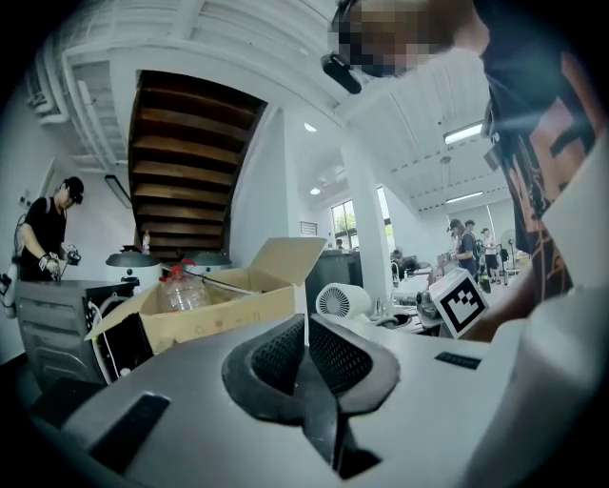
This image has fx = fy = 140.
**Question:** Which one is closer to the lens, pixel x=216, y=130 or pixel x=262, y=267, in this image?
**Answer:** Pixel x=262, y=267.

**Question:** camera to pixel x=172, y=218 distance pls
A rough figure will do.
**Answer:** ~1.5 m.

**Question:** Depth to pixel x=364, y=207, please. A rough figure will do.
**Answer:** ~1.4 m.

